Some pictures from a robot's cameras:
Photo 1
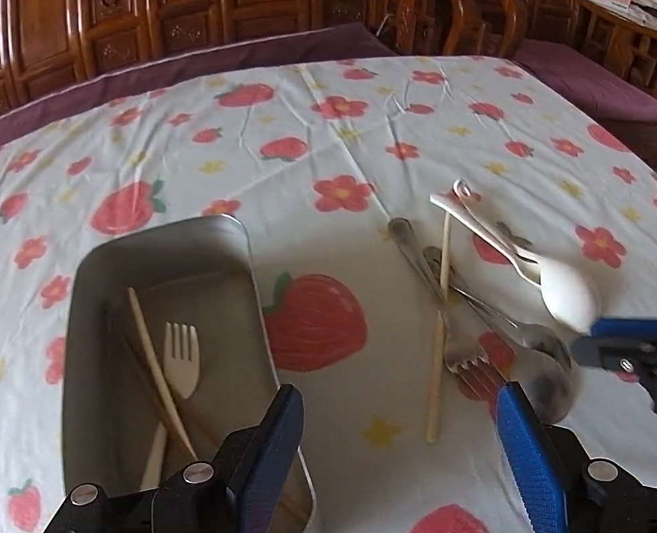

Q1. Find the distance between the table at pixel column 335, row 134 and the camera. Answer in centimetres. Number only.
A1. 44.3

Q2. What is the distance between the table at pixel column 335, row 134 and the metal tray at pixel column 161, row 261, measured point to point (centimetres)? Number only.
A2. 24.9

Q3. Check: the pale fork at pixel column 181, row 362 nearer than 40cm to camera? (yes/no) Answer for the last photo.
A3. yes

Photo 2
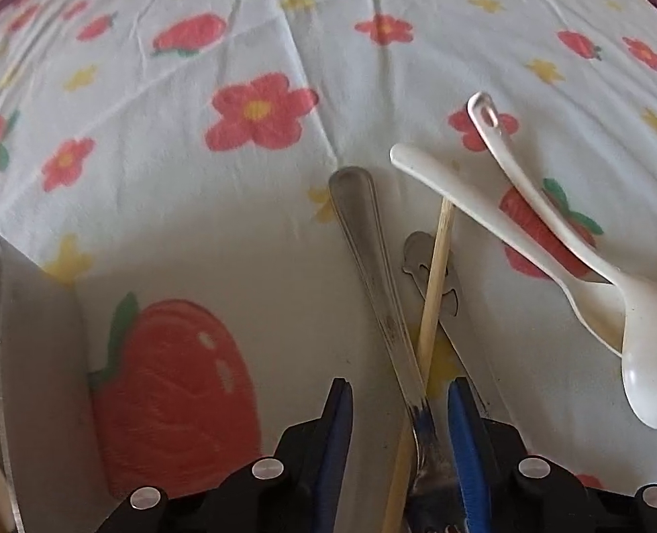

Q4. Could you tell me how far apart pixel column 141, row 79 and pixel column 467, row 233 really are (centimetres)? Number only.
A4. 20.1

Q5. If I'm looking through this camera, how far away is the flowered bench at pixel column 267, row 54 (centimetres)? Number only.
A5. 21.1

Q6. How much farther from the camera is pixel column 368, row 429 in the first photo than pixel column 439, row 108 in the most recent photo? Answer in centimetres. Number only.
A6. 3.4

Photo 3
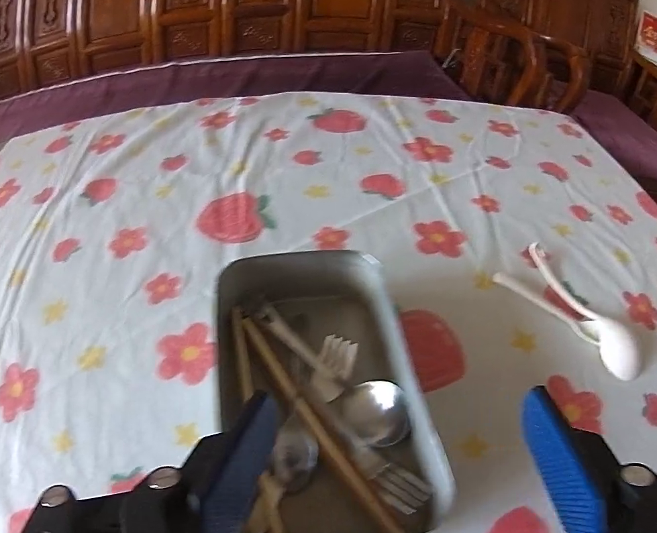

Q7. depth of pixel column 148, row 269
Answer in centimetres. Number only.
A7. 36.7

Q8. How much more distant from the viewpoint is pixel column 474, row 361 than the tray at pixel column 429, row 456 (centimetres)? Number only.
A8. 9.4

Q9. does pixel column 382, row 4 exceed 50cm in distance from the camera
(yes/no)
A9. yes

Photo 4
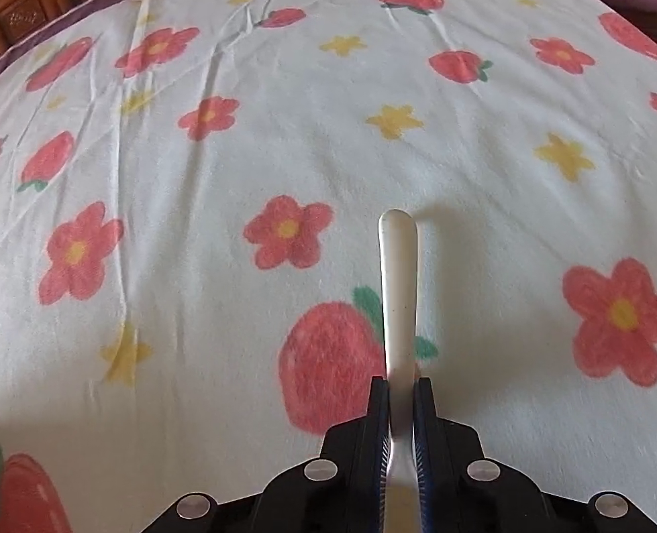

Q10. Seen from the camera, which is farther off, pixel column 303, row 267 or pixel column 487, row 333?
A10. pixel column 303, row 267

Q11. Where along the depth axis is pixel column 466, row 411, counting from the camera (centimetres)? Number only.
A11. 12.3

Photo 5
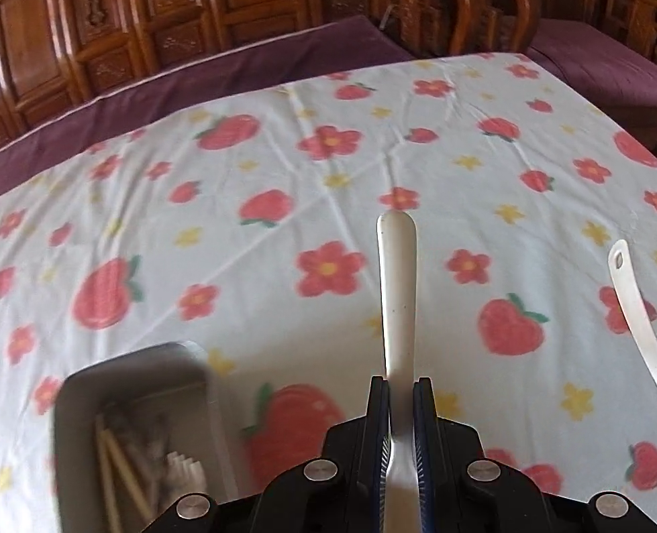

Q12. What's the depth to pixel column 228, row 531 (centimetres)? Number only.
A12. 6.9

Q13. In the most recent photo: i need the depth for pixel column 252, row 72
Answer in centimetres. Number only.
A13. 87.2

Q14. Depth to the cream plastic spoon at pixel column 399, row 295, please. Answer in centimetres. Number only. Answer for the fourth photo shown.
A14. 14.0

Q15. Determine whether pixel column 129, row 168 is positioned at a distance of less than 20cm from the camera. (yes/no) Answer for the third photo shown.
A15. no

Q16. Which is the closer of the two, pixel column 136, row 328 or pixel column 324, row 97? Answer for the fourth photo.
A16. pixel column 136, row 328

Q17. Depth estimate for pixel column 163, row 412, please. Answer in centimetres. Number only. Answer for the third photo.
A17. 27.3

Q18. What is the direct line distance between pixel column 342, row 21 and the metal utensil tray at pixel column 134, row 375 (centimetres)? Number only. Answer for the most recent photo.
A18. 109.4

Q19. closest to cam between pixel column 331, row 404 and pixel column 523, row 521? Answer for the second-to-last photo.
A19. pixel column 523, row 521

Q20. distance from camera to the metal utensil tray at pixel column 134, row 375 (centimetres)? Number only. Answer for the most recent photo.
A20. 24.9

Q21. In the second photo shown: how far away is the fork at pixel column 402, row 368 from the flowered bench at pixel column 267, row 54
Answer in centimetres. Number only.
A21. 18.3

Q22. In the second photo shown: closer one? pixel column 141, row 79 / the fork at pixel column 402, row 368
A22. fork at pixel column 402, row 368

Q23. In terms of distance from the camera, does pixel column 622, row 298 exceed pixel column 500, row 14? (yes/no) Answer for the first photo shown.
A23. no

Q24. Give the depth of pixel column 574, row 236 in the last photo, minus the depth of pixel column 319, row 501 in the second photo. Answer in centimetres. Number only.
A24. 24.4

